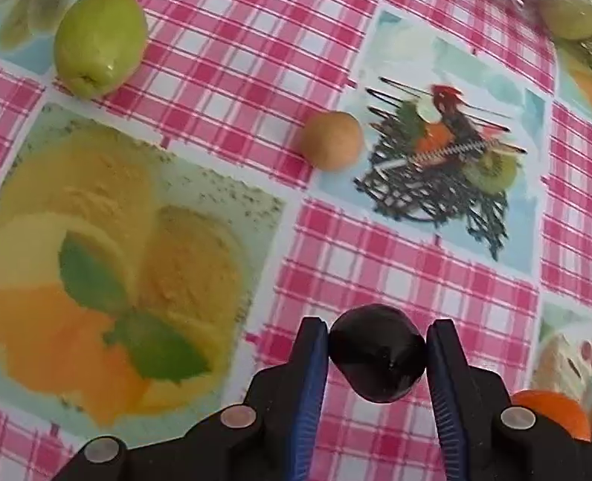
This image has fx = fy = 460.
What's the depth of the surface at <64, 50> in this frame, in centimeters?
14.3 cm.
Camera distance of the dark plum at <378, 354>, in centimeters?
11.0 cm.
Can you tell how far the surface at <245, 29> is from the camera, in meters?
0.196 m.
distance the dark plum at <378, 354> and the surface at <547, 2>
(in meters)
0.264 m.
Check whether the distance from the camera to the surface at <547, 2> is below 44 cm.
Yes.
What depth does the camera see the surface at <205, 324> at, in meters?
0.161 m.
